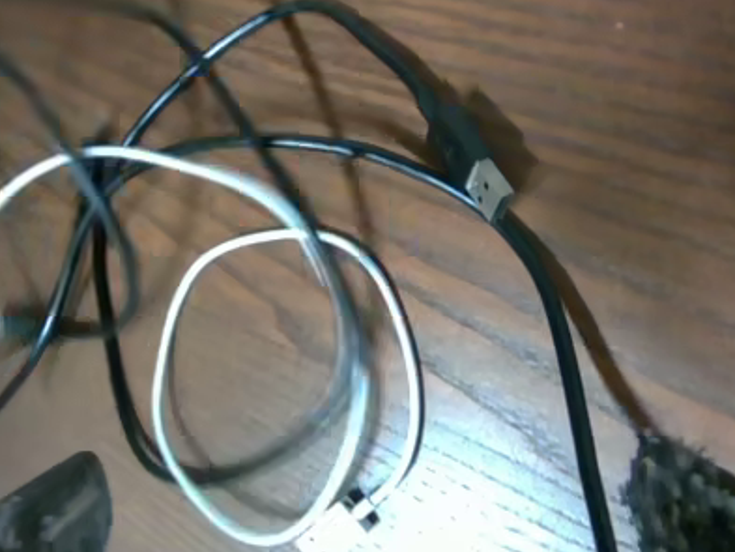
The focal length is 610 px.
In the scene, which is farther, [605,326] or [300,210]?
[300,210]

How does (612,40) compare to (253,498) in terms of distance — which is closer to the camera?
(612,40)

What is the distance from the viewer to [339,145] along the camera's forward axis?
0.196 m

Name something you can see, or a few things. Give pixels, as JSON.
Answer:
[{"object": "black cable", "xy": [569, 380]}]

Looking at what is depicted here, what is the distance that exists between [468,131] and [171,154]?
12.0 centimetres

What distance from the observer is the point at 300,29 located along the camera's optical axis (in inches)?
8.04

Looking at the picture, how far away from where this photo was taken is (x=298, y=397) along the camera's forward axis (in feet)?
0.675

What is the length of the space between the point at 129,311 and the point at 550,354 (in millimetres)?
167

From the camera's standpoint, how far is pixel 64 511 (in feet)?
0.272

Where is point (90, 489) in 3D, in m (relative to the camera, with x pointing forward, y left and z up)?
(0.091, 0.042, -0.033)

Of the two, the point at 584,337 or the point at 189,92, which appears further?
the point at 189,92

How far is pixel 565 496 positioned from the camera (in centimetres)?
16.4

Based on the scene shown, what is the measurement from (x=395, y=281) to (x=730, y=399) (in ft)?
0.306

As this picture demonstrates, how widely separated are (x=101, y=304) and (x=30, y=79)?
0.112m

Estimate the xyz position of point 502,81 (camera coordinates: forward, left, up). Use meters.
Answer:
(0.172, -0.038, 0.055)

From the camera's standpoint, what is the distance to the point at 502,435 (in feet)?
0.566

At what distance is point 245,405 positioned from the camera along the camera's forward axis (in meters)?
0.217

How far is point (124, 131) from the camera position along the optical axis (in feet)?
0.803
